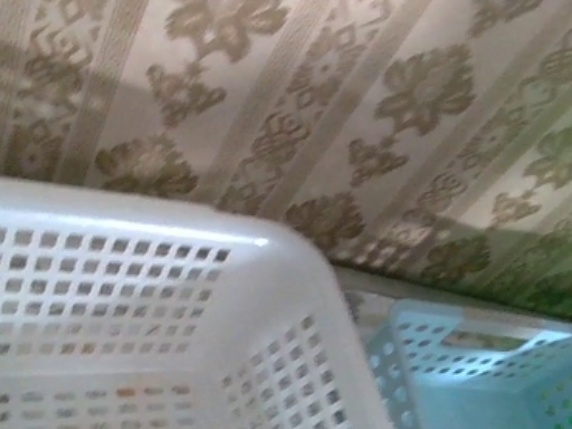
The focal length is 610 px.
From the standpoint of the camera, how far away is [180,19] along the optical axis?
344mm

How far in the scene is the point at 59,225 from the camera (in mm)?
267

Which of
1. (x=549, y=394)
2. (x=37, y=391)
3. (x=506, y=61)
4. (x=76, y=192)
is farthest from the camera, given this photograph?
(x=549, y=394)

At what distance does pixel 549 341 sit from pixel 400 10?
26.1 centimetres

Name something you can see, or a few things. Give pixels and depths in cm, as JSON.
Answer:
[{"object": "white basket", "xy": [132, 220], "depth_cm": 28.0}, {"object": "blue basket", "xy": [444, 352], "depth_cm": 41.1}]

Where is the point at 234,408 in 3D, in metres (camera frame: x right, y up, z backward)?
(-0.029, -0.109, -0.333)

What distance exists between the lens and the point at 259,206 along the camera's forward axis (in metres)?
0.46

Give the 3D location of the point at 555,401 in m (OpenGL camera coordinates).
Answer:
(0.215, -0.149, -0.457)

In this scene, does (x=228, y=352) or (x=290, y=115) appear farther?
(x=290, y=115)

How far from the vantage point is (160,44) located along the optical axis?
35.4cm

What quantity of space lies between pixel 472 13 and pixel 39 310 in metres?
0.29

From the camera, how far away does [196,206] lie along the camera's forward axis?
0.988 feet

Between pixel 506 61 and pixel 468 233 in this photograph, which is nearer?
pixel 506 61

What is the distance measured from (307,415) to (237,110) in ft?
0.65

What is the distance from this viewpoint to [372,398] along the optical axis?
274mm

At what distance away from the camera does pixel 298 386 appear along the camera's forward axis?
0.30 metres

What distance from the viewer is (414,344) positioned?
392 mm
